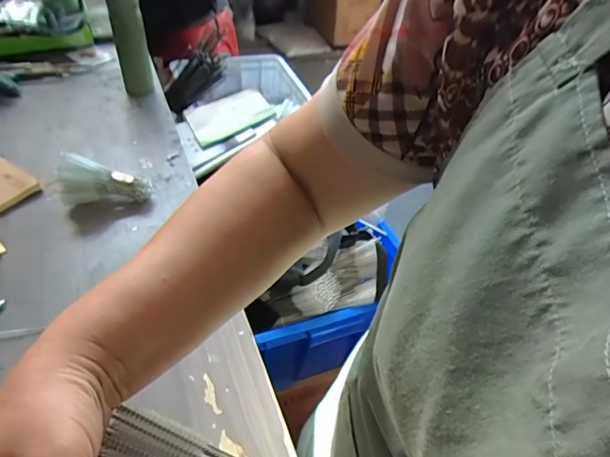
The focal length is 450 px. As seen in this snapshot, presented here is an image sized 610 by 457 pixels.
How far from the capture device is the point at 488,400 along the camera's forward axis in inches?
6.07

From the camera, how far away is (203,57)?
48.94 inches

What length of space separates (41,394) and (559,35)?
25.0 centimetres

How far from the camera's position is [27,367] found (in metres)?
0.204

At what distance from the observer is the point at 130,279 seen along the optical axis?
0.816ft

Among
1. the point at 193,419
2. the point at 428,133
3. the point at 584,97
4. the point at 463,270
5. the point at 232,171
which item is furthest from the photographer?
the point at 193,419

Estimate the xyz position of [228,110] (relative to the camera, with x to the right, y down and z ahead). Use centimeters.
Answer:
(-19.0, -29.3, 112.1)

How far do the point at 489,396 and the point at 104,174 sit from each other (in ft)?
2.341

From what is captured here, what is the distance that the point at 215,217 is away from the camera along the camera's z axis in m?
0.285

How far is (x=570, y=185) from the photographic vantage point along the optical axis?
0.476 feet

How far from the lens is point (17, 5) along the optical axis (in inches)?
42.28

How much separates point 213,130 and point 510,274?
1.031 meters

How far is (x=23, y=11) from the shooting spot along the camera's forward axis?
3.630 feet

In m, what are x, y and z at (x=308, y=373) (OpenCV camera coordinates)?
(0.007, 0.313, 0.975)

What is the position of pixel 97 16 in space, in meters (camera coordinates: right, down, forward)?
(-0.509, -0.521, 1.108)

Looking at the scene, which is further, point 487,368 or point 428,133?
point 428,133

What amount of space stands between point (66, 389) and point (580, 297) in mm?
204

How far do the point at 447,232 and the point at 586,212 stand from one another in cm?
5.2

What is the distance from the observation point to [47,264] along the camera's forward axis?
0.672 metres

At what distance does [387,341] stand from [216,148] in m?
0.932

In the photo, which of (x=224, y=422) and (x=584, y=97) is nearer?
(x=584, y=97)

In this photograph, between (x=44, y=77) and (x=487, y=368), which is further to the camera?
(x=44, y=77)

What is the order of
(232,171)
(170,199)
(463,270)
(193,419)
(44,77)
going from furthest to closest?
(44,77) > (170,199) > (193,419) > (232,171) > (463,270)
